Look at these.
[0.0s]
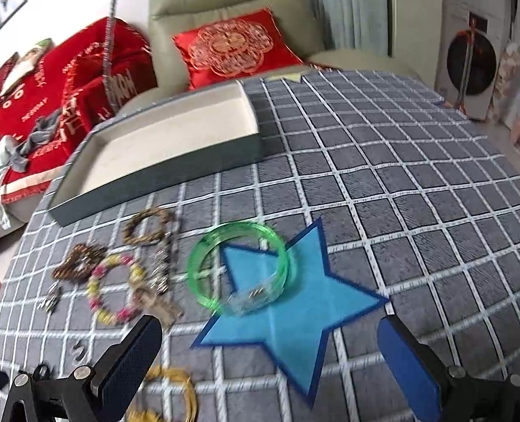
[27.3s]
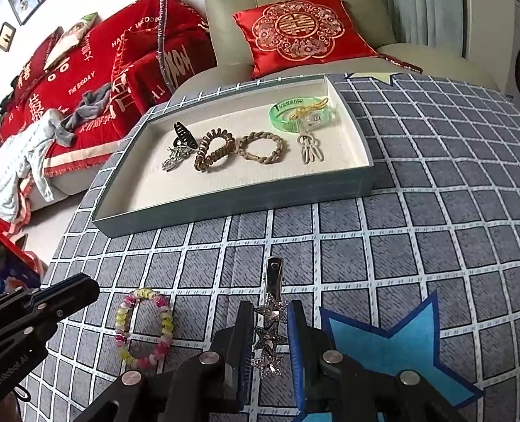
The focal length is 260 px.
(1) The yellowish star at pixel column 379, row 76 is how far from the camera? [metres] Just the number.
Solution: 0.369
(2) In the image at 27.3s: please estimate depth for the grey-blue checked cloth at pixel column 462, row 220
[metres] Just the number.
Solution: 0.170
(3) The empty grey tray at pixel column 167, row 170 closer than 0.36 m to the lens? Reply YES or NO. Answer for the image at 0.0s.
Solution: YES
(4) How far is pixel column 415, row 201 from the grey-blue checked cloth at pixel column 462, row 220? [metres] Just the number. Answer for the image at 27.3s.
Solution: 0.048
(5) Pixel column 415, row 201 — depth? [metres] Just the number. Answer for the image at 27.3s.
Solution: 0.195
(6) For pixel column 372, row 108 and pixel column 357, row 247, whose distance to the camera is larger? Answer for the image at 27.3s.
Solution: pixel column 372, row 108
